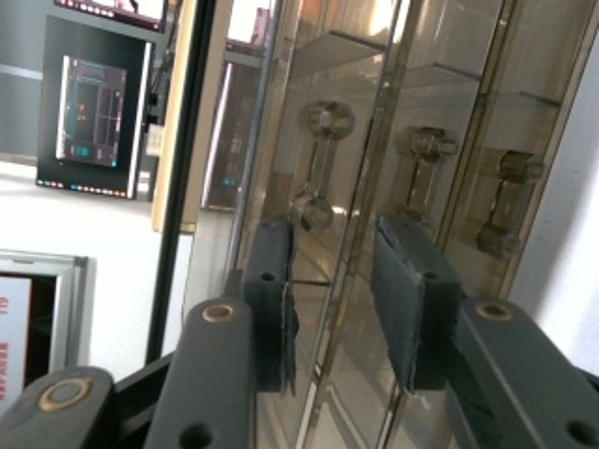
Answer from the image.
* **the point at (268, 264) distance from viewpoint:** 8 centimetres
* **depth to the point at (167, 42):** 160 centimetres
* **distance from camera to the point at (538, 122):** 14 centimetres
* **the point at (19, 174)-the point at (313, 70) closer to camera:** the point at (313, 70)
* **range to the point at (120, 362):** 142 centimetres
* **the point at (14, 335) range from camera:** 131 centimetres
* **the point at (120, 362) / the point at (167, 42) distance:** 123 centimetres
